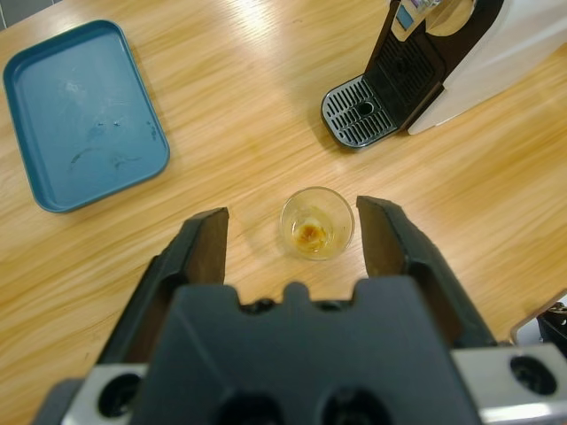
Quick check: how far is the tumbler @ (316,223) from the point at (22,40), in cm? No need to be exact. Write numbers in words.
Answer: Forty-nine centimetres
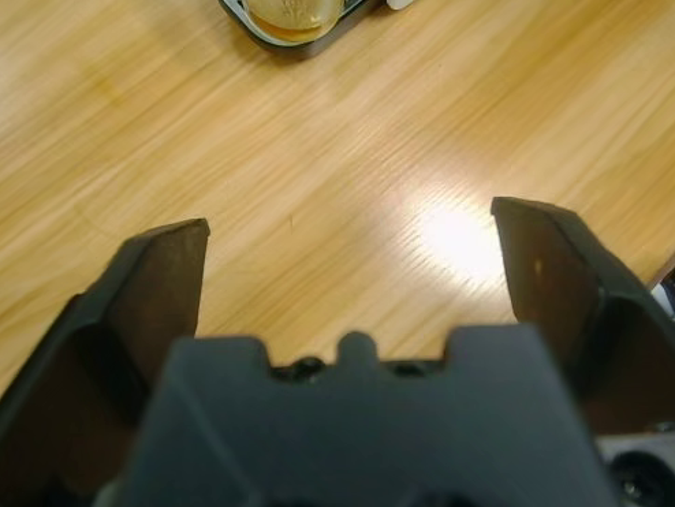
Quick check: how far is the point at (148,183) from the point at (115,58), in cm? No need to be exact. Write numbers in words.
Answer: Nine centimetres
